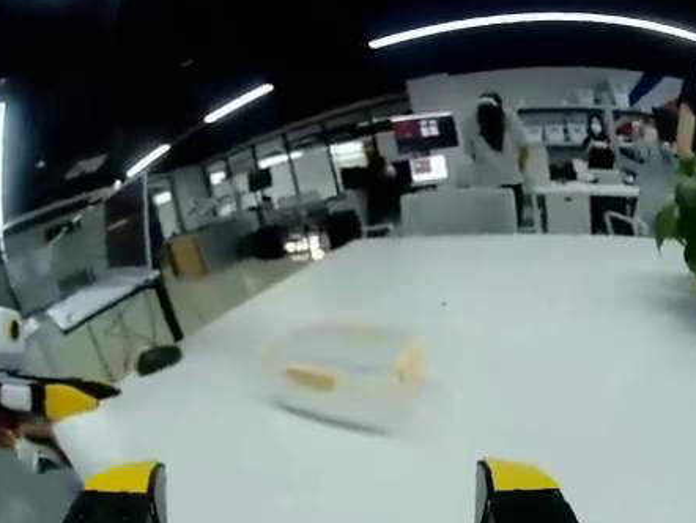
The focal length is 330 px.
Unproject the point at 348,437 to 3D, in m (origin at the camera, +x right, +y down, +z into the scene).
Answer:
(0.004, 0.184, 0.317)

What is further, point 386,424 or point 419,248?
point 419,248

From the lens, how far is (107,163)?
4304 mm

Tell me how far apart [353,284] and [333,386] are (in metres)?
0.50

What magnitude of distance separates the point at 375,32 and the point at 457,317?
14.498ft

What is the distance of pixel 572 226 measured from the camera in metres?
2.39

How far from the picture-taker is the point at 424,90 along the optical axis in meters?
5.09

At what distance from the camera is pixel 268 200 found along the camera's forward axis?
5.60 metres

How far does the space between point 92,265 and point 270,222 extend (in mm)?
3181

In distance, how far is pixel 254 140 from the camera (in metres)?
5.66

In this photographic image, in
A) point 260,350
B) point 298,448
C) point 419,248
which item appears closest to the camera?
point 298,448

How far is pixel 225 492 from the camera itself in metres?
0.25

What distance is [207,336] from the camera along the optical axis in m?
0.66

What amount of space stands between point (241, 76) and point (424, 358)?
471.3 cm

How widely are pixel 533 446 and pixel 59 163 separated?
568.6cm

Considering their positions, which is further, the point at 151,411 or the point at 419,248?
the point at 419,248

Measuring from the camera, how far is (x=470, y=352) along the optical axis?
43.3 centimetres

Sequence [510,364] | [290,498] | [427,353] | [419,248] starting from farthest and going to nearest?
1. [419,248]
2. [427,353]
3. [510,364]
4. [290,498]

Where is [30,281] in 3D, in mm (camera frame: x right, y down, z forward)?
(-4975, 78, 3486)

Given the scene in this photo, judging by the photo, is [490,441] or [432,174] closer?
[490,441]

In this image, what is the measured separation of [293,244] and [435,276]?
4.54 metres

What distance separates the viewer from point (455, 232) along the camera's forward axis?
119.8 centimetres

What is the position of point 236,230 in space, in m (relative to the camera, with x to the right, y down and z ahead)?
(-1.769, -0.525, 5.159)
